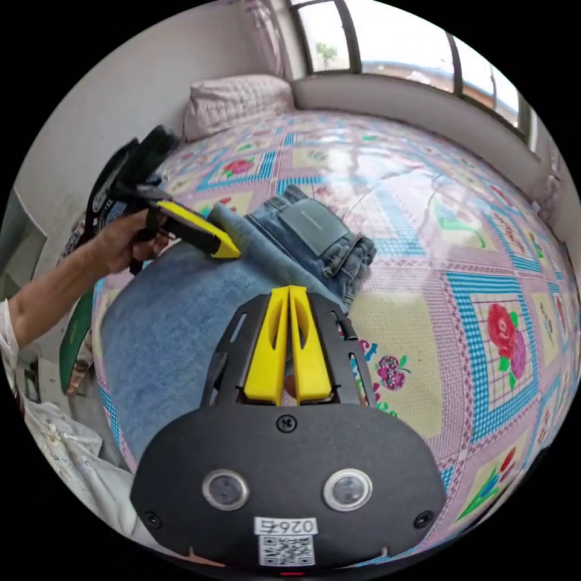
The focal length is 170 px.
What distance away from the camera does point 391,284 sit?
0.171m

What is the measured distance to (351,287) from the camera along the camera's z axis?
0.165 m

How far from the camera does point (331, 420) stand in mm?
48

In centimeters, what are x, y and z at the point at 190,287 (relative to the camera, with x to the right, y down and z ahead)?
(-10.5, -1.0, 16.1)

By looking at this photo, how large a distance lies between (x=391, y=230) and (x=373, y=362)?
175 mm

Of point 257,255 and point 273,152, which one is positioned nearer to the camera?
point 257,255

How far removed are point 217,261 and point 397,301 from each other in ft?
0.639

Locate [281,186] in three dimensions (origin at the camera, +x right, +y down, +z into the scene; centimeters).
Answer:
(-1.8, -20.7, 28.2)

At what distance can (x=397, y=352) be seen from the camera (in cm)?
14.0

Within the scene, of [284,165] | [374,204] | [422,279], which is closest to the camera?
[422,279]

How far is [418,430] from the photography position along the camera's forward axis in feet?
0.339

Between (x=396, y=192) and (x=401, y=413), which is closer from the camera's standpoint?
(x=401, y=413)

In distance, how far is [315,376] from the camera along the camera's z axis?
0.222 ft

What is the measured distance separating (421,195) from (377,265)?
22.2 centimetres

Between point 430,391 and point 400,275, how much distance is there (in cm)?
12.8

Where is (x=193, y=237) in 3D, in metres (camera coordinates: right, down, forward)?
(-0.096, -0.058, 0.147)

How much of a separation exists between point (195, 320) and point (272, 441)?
0.137 m

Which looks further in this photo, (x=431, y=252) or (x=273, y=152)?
(x=273, y=152)

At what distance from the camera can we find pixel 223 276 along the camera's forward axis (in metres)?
0.161

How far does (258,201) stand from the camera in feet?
0.869

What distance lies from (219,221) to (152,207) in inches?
3.01

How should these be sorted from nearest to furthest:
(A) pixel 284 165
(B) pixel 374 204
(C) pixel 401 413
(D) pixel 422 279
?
(C) pixel 401 413, (D) pixel 422 279, (B) pixel 374 204, (A) pixel 284 165

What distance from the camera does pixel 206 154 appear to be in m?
0.521
